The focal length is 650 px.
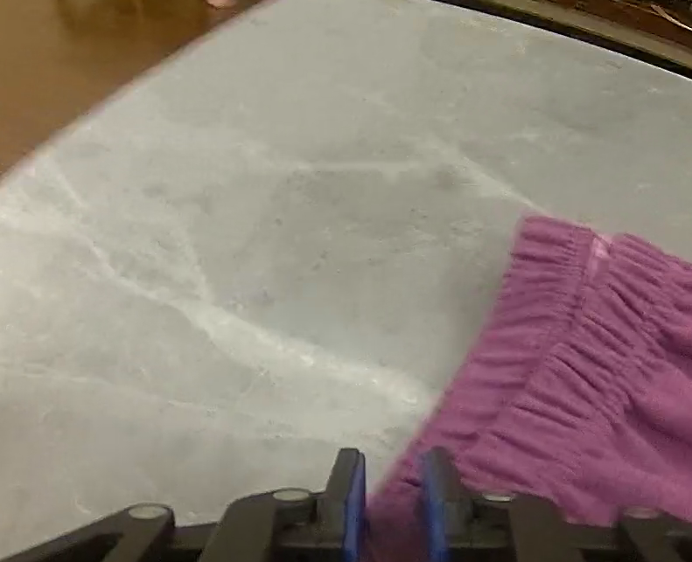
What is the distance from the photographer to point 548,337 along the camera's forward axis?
0.645ft

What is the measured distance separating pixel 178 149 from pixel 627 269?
0.697ft

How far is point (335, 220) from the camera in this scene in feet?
0.892

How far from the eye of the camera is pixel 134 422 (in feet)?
0.653

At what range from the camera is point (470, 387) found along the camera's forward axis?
19.2 centimetres

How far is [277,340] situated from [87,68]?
1441 mm

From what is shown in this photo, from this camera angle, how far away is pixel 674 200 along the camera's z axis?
296 millimetres

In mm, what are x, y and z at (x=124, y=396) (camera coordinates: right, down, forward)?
(-74, 37, 206)

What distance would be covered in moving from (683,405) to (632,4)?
129.0cm

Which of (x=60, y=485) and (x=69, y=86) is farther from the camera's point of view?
(x=69, y=86)

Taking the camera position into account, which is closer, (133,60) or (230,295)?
(230,295)

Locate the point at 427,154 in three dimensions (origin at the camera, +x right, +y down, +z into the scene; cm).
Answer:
(3.9, -6.1, 31.0)

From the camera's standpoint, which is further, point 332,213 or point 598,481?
point 332,213

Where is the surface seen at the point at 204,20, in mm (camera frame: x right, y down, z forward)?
(-373, -677, 1576)

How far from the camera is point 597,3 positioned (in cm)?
122.2

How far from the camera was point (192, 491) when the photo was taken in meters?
0.183

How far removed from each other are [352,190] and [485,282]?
0.247 feet

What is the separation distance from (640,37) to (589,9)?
0.128 m

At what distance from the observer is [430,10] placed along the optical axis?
44.9 centimetres

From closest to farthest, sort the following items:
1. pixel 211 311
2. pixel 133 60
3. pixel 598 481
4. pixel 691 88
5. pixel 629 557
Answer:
pixel 629 557
pixel 598 481
pixel 211 311
pixel 691 88
pixel 133 60

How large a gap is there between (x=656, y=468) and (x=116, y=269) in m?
0.206

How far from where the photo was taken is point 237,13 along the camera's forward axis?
1586mm

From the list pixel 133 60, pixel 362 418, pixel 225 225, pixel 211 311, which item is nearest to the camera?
pixel 362 418
